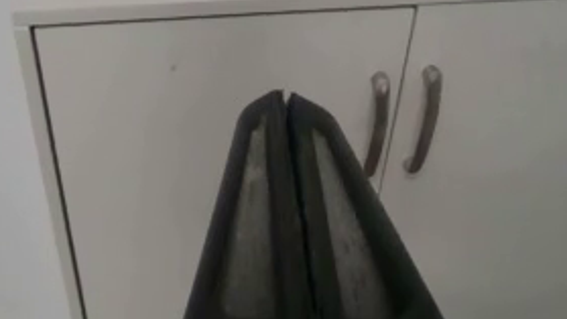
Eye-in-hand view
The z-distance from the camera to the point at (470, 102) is 18 inches.
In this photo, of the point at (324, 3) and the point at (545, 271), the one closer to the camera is the point at (324, 3).
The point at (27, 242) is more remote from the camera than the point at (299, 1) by 16 inches.
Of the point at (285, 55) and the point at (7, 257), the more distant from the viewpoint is the point at (7, 257).
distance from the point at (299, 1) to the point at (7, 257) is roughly 23 inches
